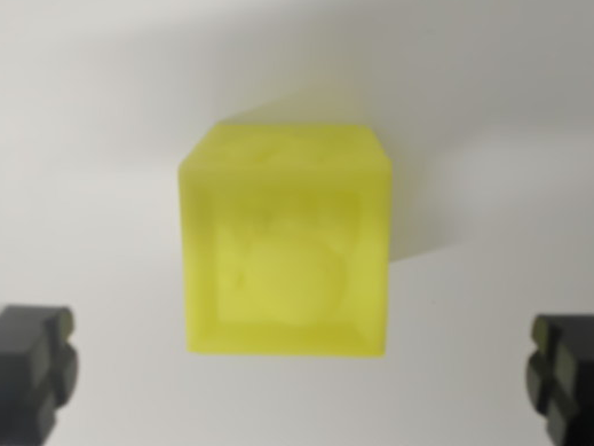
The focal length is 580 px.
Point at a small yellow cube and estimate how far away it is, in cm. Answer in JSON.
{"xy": [287, 202], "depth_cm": 15.2}
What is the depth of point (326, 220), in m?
0.153
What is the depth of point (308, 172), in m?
0.149
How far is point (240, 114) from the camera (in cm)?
19.3
